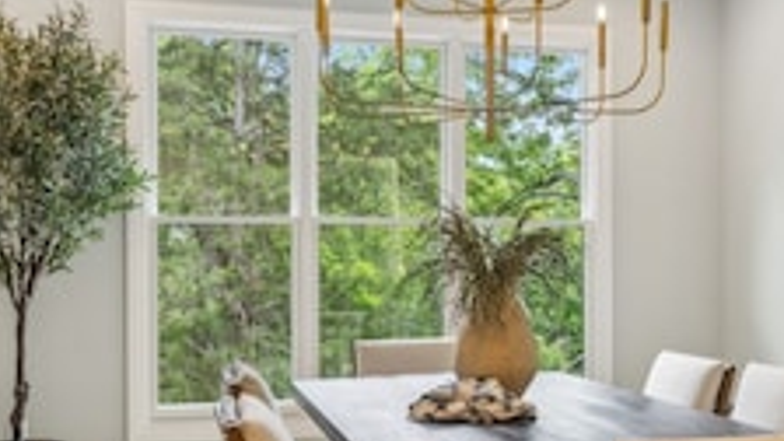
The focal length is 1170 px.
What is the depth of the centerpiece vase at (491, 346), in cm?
338.5
